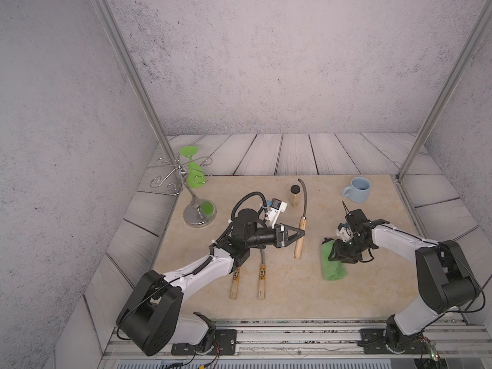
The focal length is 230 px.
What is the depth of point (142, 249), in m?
0.93
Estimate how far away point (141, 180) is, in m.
0.93
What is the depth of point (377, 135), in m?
1.09
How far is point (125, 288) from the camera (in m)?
0.83
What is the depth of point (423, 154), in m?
1.09
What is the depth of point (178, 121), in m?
1.03
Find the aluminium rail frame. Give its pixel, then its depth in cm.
(276, 342), 75.7 cm
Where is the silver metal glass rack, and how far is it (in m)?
(198, 212), 1.070 m
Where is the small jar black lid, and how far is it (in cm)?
(294, 192), 105.1 cm
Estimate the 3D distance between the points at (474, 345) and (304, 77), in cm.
108.1
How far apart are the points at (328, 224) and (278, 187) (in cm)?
31.7
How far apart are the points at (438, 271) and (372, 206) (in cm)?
67.1
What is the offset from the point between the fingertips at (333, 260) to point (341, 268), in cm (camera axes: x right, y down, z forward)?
2.5, 2.6, -2.1
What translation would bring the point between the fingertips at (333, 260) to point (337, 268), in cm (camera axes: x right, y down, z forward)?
0.1, 1.5, -5.4
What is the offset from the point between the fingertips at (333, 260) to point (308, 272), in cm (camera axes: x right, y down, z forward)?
-9.8, 4.7, -0.1
